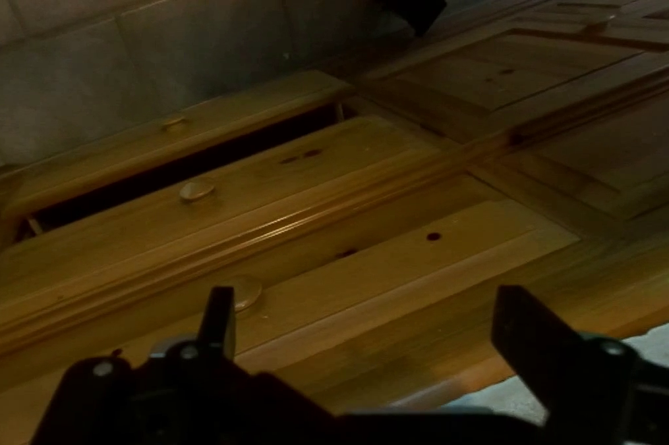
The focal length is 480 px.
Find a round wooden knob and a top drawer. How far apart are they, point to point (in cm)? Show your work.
Round wooden knob: at (247, 287), depth ≈ 40.5 cm
Top drawer: at (74, 173), depth ≈ 71.1 cm
Gap across the image ≈ 30.4 cm
Depth gap = 71.1 - 40.5 = 30.6 cm
Total distance = √(gap across the image² + depth gap²) = √(30.4² + 30.6²) = 43.1 cm
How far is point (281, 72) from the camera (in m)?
0.980
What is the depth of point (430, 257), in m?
0.394
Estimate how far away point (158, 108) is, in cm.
94.8
